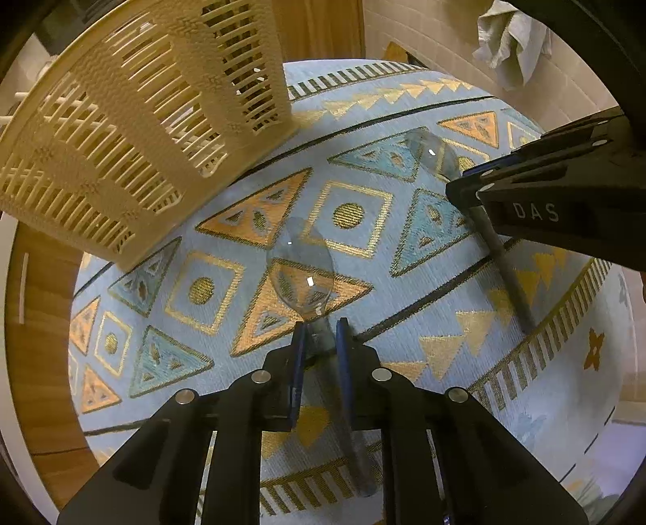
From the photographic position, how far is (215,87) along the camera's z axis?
0.10m

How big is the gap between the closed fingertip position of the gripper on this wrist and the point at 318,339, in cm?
0.5

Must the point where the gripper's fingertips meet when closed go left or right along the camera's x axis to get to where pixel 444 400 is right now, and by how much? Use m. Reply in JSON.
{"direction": "right", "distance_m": 0.039}

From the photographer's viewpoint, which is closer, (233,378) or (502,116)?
(233,378)

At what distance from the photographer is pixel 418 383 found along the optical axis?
0.394 feet

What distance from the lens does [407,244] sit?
0.14m

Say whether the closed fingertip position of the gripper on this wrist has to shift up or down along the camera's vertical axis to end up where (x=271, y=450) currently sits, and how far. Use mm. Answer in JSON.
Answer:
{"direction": "down", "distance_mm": 72}

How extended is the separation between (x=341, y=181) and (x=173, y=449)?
164mm

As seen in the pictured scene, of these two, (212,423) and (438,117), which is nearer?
(212,423)

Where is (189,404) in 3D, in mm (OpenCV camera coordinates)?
(-42, 42, 60)

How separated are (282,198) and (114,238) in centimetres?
12.2

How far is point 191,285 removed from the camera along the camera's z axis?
14.5cm

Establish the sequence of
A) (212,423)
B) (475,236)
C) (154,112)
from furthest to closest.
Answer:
(475,236) → (154,112) → (212,423)

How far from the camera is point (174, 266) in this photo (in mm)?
150

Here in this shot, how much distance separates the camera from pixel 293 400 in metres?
0.07

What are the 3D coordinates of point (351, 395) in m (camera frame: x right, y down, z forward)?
(0.009, 0.041, 0.072)

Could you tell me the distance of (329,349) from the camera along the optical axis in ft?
0.42

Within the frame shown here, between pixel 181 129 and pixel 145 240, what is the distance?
0.09m

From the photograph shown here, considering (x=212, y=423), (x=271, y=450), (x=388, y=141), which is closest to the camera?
(x=212, y=423)

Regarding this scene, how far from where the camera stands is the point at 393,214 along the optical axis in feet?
0.49

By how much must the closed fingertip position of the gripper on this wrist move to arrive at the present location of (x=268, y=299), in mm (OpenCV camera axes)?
(-31, -17, 9)

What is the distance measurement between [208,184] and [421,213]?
0.14 metres

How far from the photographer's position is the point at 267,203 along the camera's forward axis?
157 mm

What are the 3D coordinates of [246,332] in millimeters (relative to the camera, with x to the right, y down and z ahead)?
(-44, 38, 135)

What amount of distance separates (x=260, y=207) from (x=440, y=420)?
5.97 inches

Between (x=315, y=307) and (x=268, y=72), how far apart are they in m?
0.14
